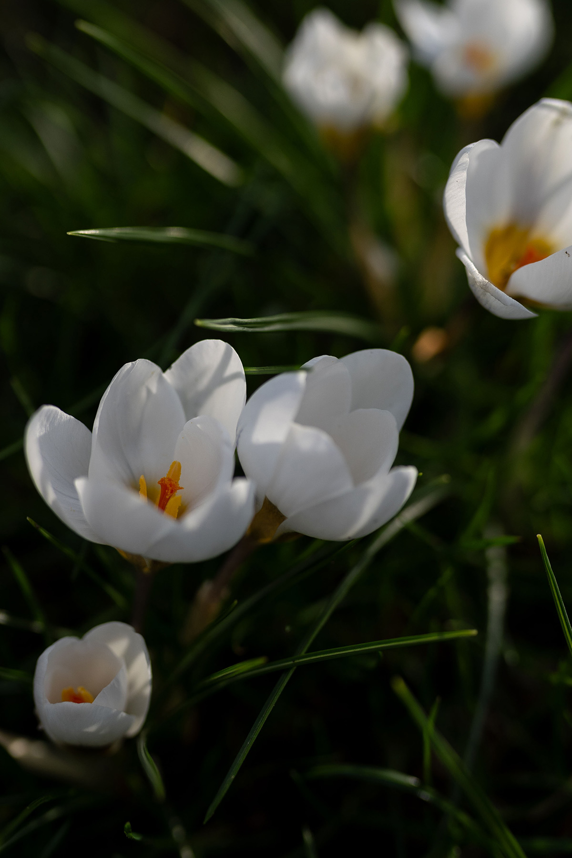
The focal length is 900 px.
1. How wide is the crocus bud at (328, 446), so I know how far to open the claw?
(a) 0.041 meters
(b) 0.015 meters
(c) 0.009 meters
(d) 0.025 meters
a
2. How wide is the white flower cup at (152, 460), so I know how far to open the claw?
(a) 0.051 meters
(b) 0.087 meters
a
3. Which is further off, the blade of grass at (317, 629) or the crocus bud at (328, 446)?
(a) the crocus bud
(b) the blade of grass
b
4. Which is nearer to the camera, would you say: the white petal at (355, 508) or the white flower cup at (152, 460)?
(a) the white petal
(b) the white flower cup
a
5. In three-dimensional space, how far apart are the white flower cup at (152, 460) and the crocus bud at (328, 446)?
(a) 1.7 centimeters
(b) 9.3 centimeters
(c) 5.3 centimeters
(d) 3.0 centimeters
c
